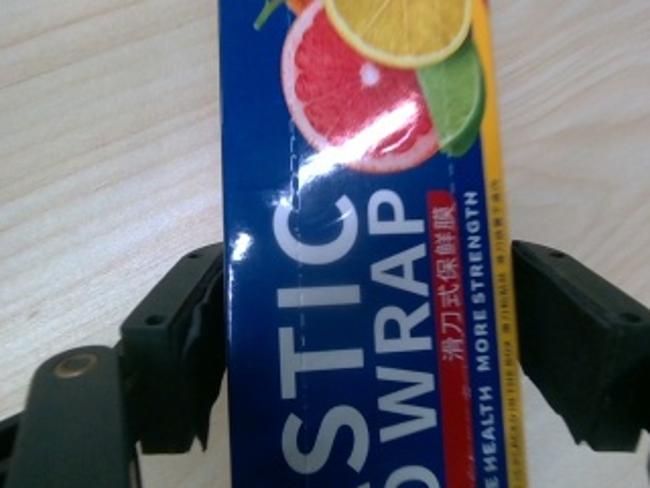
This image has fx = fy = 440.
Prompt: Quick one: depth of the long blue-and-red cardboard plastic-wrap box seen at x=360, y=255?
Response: 0.078 m

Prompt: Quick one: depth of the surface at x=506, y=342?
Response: 0.078 m

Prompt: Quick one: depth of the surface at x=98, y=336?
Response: 0.115 m

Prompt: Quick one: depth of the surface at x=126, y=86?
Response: 0.121 m

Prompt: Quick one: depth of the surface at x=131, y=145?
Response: 0.120 m

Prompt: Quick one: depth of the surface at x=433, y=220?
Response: 0.079 m

